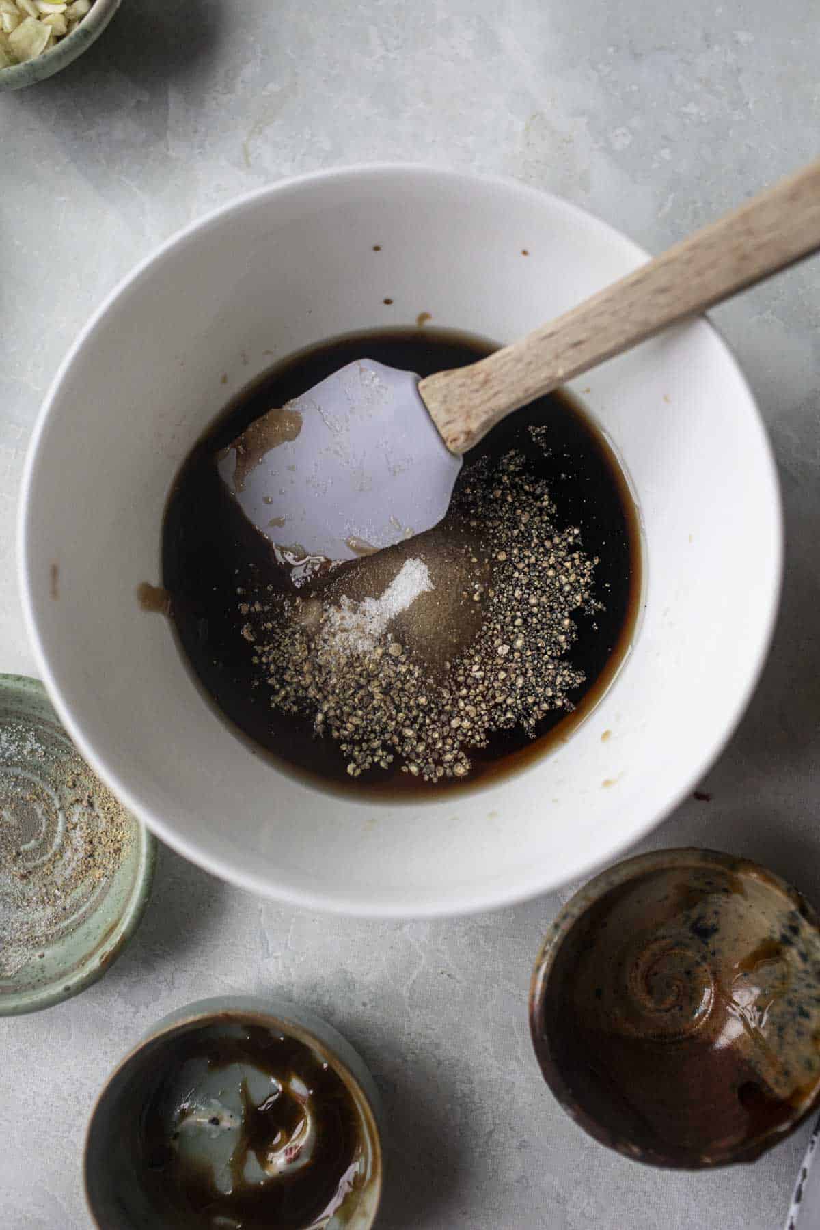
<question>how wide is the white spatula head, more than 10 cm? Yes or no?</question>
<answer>no</answer>
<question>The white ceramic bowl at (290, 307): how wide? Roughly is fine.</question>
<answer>20 cm</answer>
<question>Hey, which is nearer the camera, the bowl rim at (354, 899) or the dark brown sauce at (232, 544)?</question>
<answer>the bowl rim</answer>
